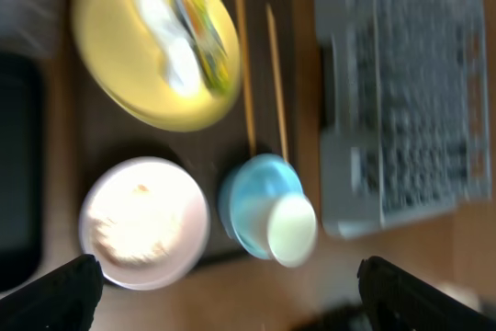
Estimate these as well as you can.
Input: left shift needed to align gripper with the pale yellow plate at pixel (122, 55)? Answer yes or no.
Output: yes
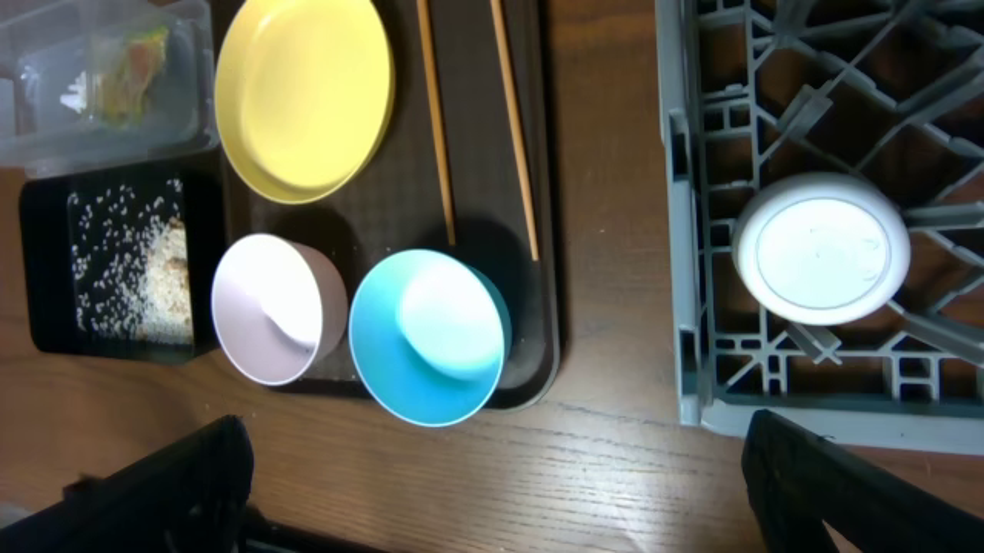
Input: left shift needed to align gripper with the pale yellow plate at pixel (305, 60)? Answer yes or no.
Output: yes
